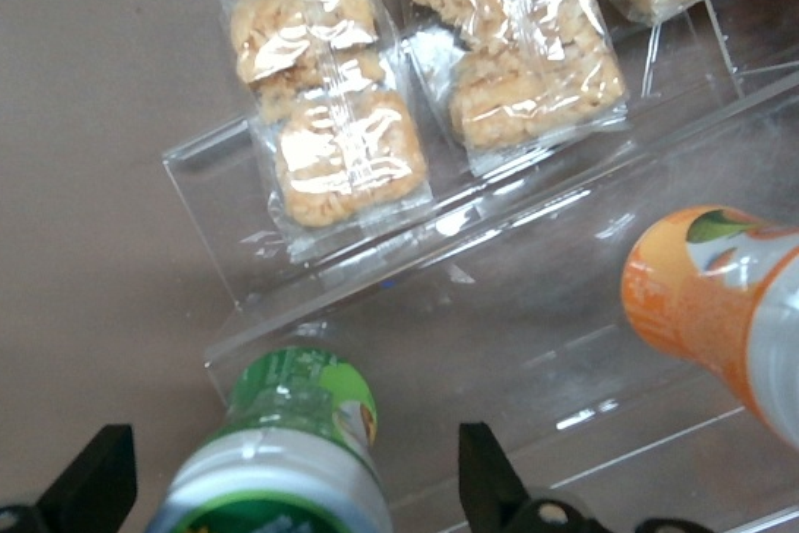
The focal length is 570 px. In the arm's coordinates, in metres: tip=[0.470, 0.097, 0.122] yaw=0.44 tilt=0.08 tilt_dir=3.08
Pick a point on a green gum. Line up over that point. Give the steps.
Green gum: pixel (297, 400)
Going straight down, the gripper lands at: (301, 430)
Offset right in the image ≈ -0.001 m
Offset up in the image ≈ 0.010 m
Image right, in the arm's axes = (cos(yaw), sin(yaw)) = (cos(0.44), sin(0.44)) = (0.905, 0.426)
Image up, in the arm's axes = (-sin(yaw), cos(yaw)) = (-0.426, 0.905)
Move = offset right · image right + offset up · image up = -0.001 · (0.905, 0.426) + 0.010 · (-0.426, 0.905) = (-0.005, 0.009) m
New position = tip + move = (0.470, 0.097) + (-0.005, 0.009) = (0.465, 0.106) m
Distance to move = √((-0.005)² + 0.009²) = 0.010 m
Lined up already (within 0.02 m)? 0.010 < 0.02, so yes
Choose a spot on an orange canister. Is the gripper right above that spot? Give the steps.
Orange canister: pixel (719, 309)
Going straight down, the gripper lands at: (301, 430)
Offset right in the image ≈ 0.102 m
Offset up in the image ≈ 0.036 m
Image right, in the arm's axes = (cos(yaw), sin(yaw)) = (cos(0.44), sin(0.44)) = (0.905, 0.426)
Image up, in the arm's axes = (-sin(yaw), cos(yaw)) = (-0.426, 0.905)
Move = offset right · image right + offset up · image up = 0.102 · (0.905, 0.426) + 0.036 · (-0.426, 0.905) = (0.077, 0.076) m
New position = tip + move = (0.470, 0.097) + (0.077, 0.076) = (0.547, 0.173) m
Distance to move = √(0.077² + 0.076²) = 0.108 m
Lined up (within 0.02 m)? 0.108 ≥ 0.02, so no
